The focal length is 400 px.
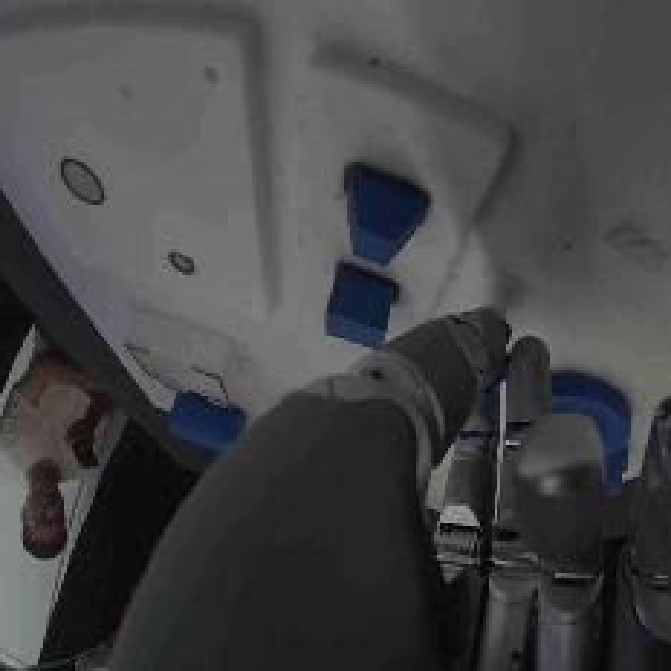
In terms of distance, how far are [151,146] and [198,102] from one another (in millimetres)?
28

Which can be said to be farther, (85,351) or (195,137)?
(85,351)

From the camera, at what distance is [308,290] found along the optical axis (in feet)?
0.551

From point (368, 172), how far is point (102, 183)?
0.111 metres

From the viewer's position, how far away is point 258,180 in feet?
0.446

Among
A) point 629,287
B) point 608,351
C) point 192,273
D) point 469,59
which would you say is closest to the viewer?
point 469,59

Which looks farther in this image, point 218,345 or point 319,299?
point 218,345

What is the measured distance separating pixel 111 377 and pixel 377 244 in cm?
41.4

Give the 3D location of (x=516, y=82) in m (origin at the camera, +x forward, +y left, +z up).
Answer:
(0.086, -0.041, 0.052)

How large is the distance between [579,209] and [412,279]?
0.197 ft

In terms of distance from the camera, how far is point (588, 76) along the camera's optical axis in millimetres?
76

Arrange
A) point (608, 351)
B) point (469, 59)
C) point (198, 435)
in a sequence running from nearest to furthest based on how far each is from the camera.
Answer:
1. point (469, 59)
2. point (608, 351)
3. point (198, 435)

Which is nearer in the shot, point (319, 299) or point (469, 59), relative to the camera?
point (469, 59)

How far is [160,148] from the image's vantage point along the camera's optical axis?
0.427ft

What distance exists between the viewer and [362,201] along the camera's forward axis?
4.26 inches

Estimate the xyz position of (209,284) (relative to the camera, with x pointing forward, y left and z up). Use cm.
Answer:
(18.9, 6.0, 2.1)

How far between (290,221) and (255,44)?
0.060 metres

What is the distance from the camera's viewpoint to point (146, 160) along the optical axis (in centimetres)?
13.6

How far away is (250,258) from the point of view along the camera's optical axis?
0.166 meters

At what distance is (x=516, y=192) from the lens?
4.25 inches

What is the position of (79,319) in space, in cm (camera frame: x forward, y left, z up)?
(30.6, 21.5, 2.2)

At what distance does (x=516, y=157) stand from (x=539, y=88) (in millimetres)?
19

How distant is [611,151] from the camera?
8.5 cm
